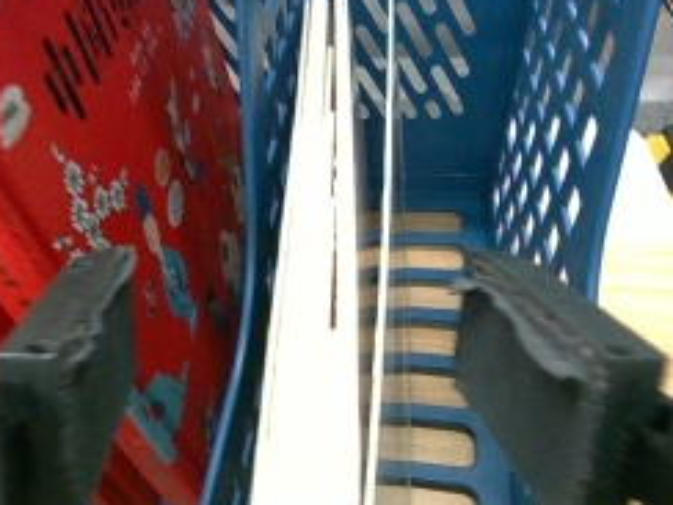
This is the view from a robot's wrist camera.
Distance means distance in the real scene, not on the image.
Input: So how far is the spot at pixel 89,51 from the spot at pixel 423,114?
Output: about 18.6 cm
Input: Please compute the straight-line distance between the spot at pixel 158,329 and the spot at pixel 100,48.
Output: about 6.8 cm
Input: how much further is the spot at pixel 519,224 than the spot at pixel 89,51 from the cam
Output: about 10.6 cm
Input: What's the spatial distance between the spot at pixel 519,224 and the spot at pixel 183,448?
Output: about 14.4 cm
